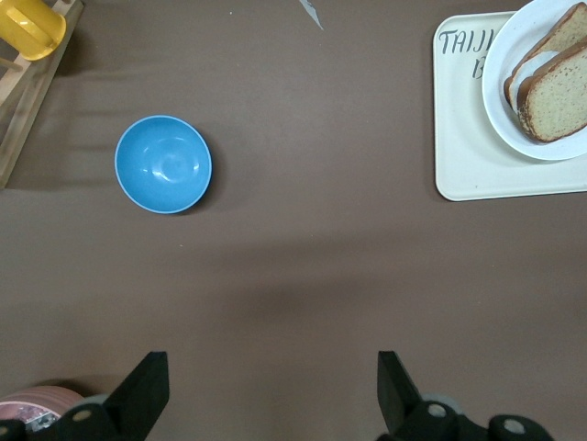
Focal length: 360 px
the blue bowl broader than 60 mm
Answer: yep
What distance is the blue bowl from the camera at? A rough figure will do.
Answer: 524 mm
